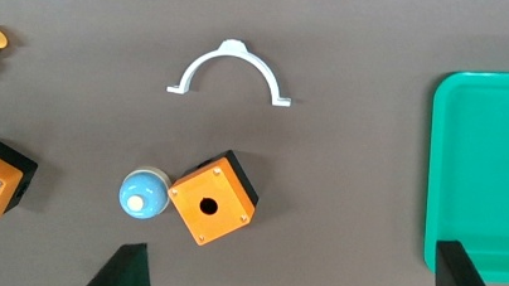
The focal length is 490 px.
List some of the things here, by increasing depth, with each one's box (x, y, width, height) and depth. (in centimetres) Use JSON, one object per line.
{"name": "orange box", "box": [170, 151, 88, 93], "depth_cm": 56.7}
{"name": "white plastic arch handle", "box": [168, 39, 123, 68], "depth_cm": 58.8}
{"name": "blue round object", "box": [118, 168, 51, 51], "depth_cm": 59.9}

